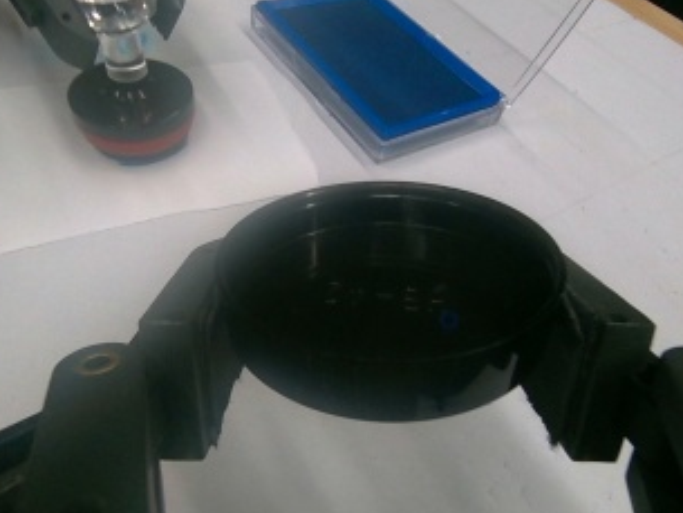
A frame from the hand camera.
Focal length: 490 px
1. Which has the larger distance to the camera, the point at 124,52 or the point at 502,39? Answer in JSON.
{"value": "point at 502,39"}
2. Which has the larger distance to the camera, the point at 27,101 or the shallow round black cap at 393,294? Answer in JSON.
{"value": "point at 27,101"}
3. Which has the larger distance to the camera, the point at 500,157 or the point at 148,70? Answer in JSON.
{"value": "point at 500,157"}
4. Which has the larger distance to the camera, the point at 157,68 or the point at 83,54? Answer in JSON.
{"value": "point at 157,68"}
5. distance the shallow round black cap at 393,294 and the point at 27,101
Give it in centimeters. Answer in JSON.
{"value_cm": 21.9}
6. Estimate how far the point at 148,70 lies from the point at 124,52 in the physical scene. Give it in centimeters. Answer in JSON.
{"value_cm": 1.6}
